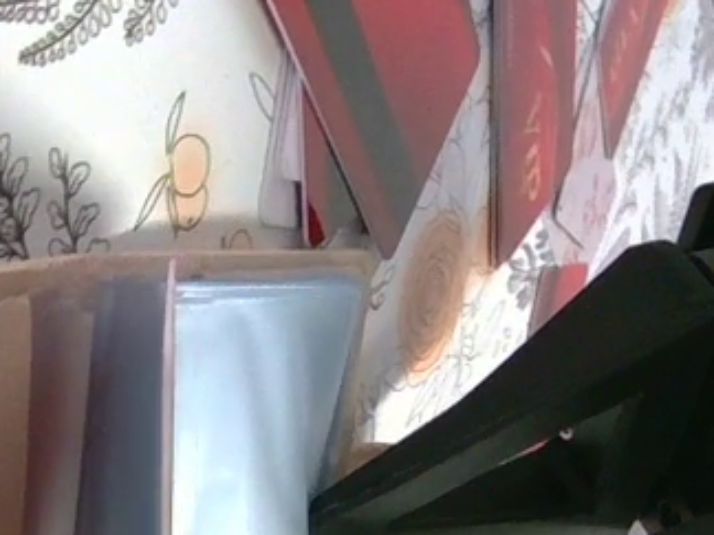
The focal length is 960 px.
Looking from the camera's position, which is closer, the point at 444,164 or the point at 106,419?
the point at 106,419

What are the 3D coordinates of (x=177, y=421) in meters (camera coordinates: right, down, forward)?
(-0.026, 0.022, 0.134)

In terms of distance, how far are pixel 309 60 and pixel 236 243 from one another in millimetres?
30

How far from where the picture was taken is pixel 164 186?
12.9 centimetres

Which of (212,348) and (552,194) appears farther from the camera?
(552,194)

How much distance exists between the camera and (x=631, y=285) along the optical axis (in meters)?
0.178

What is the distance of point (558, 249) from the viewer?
32.1cm

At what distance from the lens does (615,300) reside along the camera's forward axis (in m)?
0.178

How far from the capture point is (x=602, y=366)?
0.170 metres

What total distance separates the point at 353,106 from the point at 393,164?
2.2 cm

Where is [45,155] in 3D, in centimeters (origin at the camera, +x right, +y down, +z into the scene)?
(-3.6, -1.3, 10.7)

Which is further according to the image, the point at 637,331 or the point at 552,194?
the point at 552,194

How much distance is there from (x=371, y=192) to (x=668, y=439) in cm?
7.2

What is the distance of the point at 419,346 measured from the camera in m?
0.228

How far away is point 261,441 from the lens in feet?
0.501

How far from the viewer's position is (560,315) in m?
0.178

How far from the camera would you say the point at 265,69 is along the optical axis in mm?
147

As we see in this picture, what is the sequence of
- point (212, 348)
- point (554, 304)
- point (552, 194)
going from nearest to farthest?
point (212, 348), point (552, 194), point (554, 304)

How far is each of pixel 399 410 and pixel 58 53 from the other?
14.0cm

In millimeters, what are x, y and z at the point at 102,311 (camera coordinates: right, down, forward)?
(-32, 5, 116)

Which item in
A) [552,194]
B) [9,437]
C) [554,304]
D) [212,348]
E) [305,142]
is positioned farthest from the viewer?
[554,304]

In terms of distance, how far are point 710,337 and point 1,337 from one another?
0.123m

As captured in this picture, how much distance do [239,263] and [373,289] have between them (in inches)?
2.40
